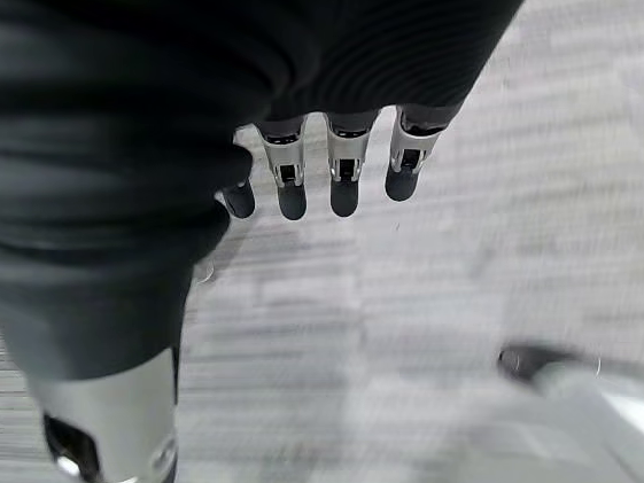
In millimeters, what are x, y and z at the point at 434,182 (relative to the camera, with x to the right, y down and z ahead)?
(189, -99, 623)

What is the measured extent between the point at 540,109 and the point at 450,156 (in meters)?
0.159

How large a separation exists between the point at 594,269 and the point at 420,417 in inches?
13.48

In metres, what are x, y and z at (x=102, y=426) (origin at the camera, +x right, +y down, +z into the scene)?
(-0.037, 0.032, 0.060)

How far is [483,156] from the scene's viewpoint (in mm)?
617

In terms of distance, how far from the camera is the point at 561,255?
0.569 metres

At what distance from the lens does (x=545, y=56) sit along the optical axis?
63.0 cm

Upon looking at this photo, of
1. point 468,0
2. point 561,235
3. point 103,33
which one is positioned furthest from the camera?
point 561,235

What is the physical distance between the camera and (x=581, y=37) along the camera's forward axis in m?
0.624

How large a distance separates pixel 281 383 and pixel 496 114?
58.3 cm

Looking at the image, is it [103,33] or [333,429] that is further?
[333,429]

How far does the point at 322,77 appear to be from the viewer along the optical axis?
7.9 centimetres

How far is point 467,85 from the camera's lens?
9.4 centimetres

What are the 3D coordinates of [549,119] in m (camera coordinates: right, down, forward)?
(0.369, -0.197, 0.610)

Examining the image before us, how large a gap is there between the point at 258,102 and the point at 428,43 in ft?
0.117

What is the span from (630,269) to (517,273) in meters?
0.154

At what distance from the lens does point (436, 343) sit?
57.4cm

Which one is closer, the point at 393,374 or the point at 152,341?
the point at 152,341

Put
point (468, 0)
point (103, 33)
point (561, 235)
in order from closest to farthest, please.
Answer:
point (103, 33), point (468, 0), point (561, 235)

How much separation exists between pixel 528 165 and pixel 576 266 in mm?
173

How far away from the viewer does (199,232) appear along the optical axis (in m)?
0.062

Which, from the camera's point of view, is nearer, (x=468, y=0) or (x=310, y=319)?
(x=468, y=0)

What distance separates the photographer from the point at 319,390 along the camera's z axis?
1.959 ft
